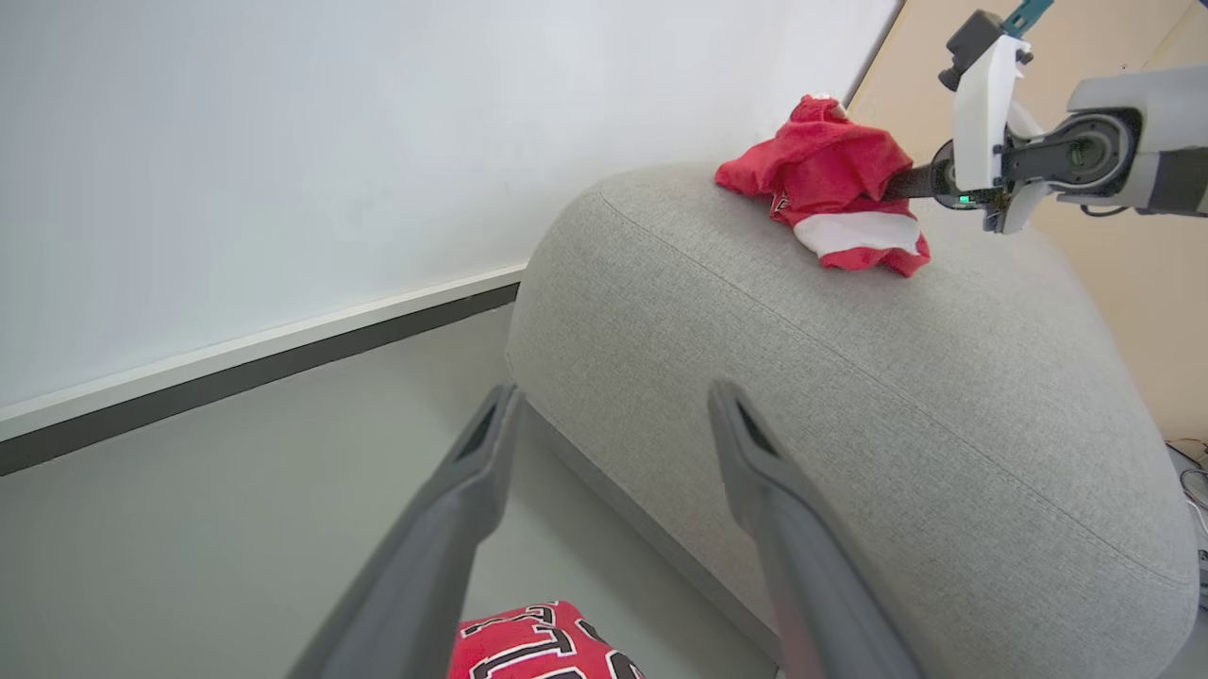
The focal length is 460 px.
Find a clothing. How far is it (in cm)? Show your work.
Pixel: (824, 168)
Endpoints: (775, 137), (930, 258)
Size in the image = sqrt((930 - 775)**2 + (258 - 137)**2) = 197 px
Real size ~ 15.0 cm
Depth = focal length * real size / size in the image = 460 * 15.0 / 197 = 35.0 cm
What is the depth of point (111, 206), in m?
0.336
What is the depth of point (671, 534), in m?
0.418
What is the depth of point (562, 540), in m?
0.503
